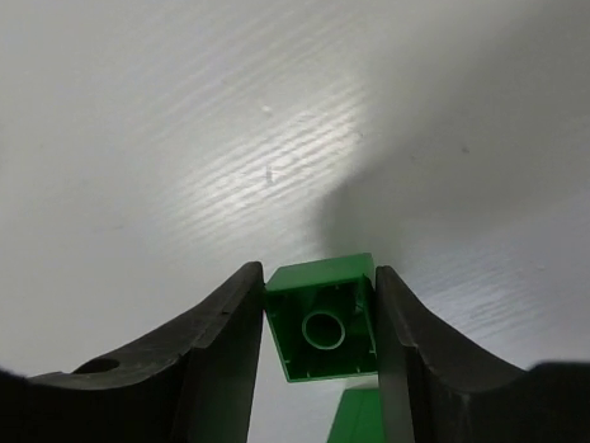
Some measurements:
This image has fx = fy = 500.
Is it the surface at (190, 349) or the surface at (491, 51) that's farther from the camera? The surface at (491, 51)
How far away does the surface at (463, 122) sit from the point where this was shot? 151 mm
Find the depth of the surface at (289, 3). 156 mm
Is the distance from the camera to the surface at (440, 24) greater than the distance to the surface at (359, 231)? No
